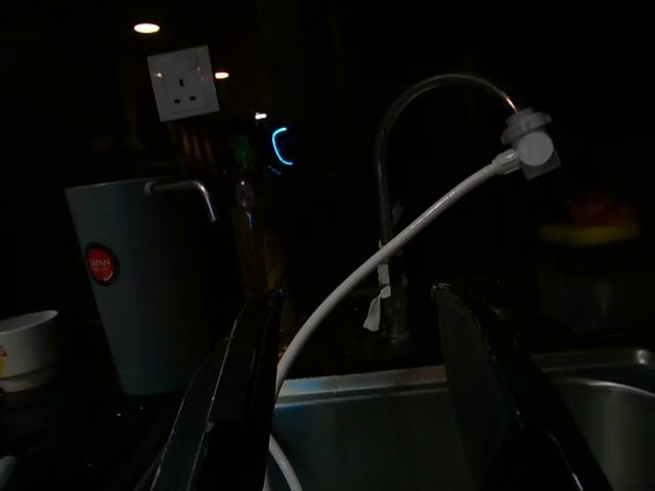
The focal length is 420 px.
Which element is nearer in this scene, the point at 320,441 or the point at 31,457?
the point at 31,457

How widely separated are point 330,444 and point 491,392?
44.6 centimetres

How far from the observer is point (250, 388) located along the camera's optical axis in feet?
0.232

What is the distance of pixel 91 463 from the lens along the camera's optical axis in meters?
0.365

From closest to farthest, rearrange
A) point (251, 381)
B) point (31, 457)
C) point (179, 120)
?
point (251, 381) < point (31, 457) < point (179, 120)

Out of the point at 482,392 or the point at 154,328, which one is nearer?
the point at 482,392

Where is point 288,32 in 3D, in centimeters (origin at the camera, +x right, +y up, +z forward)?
(-5.3, 26.5, 53.7)

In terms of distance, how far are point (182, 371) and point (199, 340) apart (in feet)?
0.129

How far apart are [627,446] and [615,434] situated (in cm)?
1.3

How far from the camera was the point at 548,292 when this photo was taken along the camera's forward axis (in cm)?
50.8

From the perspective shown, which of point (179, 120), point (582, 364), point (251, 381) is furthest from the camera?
point (179, 120)

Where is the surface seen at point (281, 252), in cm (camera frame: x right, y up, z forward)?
(-5.8, -2.1, 51.4)

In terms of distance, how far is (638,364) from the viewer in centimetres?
44.1

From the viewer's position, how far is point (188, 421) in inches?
2.59

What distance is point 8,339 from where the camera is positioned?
0.506 m

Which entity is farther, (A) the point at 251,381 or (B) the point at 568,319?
(B) the point at 568,319

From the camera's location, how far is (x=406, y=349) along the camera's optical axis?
0.503 metres

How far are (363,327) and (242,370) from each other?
50.1 cm

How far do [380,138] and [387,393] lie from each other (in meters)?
0.289

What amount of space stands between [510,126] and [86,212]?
17.08 inches

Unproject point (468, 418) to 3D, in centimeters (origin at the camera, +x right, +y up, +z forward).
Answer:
(2.9, -3.8, 8.4)

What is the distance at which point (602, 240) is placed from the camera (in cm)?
45.7

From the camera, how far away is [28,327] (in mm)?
516
